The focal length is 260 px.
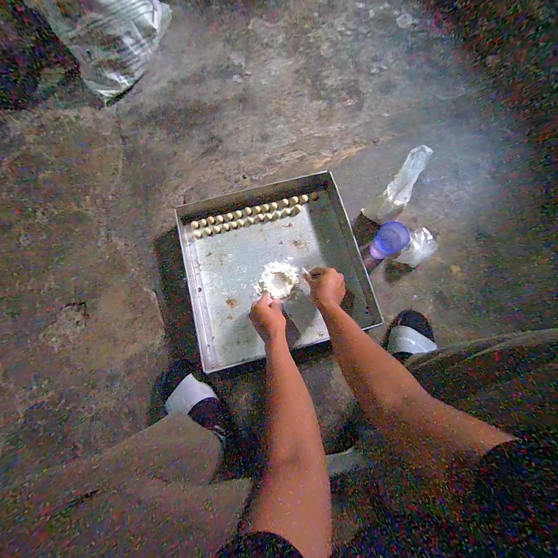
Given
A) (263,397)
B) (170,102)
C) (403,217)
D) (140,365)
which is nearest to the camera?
(263,397)

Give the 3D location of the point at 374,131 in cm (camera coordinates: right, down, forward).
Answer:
(30.6, -47.3, 82.2)

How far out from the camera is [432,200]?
74.5 centimetres

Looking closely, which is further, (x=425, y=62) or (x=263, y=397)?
(x=425, y=62)

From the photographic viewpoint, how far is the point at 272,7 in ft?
3.144

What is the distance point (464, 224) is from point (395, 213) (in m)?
0.225

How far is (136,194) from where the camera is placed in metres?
0.781

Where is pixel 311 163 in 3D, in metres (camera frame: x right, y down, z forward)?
(0.100, -0.353, 0.785)

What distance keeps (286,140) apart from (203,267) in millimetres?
480

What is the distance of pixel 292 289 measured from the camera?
0.696 meters

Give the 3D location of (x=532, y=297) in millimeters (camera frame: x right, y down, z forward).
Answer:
(569, 40, 574)

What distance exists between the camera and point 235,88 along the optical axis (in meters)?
0.857

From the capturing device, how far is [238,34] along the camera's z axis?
92.3 cm

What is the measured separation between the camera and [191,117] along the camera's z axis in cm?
84.1

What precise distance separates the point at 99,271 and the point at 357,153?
855mm

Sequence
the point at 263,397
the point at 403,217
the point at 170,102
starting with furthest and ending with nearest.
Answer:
the point at 170,102 > the point at 403,217 > the point at 263,397

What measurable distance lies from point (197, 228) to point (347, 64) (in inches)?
30.62

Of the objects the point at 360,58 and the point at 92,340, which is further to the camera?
the point at 360,58

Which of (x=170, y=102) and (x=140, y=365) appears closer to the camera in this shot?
(x=140, y=365)

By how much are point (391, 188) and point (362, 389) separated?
473 millimetres

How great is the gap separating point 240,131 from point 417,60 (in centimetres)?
67.0

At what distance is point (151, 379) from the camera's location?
65.9 centimetres

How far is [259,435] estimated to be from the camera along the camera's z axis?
420mm
